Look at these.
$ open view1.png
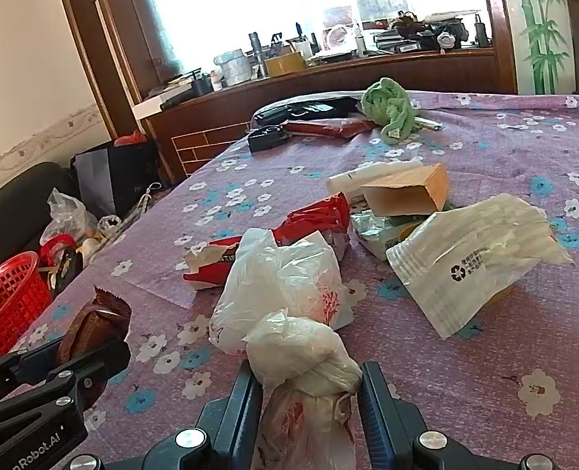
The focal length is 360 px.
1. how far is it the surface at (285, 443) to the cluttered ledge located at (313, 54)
1036 millimeters
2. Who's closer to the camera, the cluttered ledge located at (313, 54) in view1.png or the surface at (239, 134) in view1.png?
the cluttered ledge located at (313, 54) in view1.png
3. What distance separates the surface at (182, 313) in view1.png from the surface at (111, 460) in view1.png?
127 millimeters
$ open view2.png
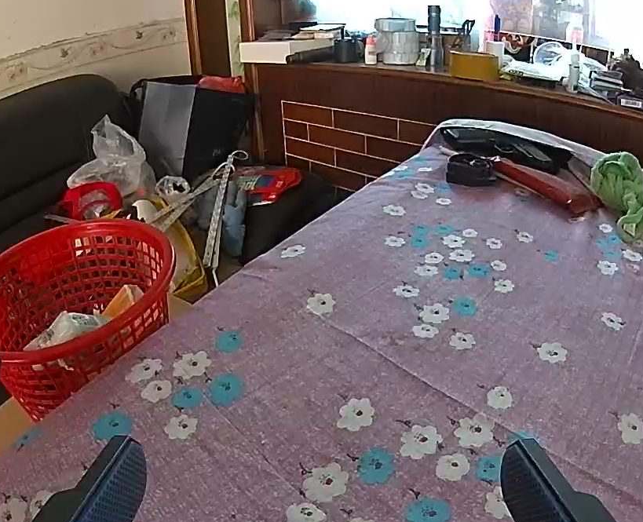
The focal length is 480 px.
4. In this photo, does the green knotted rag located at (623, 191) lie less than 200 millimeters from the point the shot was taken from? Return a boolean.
false
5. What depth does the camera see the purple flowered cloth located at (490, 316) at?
363 millimeters
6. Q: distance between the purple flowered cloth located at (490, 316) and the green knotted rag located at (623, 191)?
318 millimeters
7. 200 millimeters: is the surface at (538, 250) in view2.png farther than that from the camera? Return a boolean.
true
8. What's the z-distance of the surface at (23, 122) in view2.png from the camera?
1070 millimeters
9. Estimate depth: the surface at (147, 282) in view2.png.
444 millimeters
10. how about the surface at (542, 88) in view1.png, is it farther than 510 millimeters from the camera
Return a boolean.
true
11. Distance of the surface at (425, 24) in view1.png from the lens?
780 millimeters
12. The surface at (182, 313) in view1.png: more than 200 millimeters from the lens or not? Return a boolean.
true
